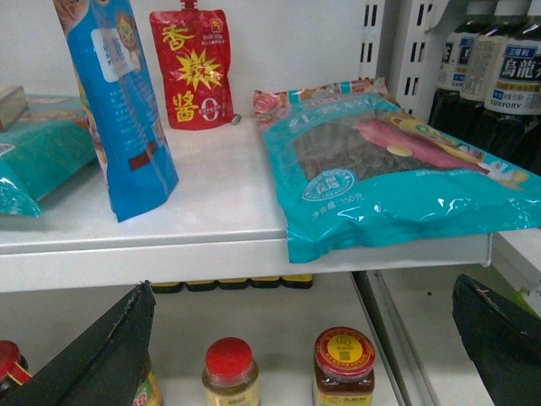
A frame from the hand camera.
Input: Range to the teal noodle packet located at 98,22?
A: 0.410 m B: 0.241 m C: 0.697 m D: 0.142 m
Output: B
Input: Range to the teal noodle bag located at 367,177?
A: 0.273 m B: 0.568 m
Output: A
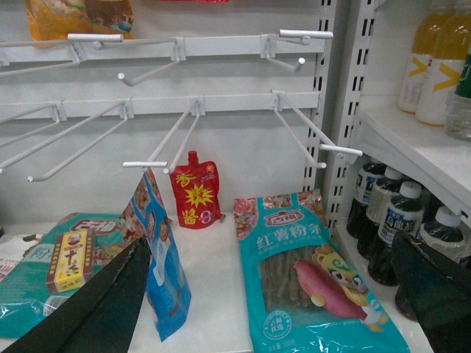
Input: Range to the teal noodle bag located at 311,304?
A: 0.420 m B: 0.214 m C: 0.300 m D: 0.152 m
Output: A
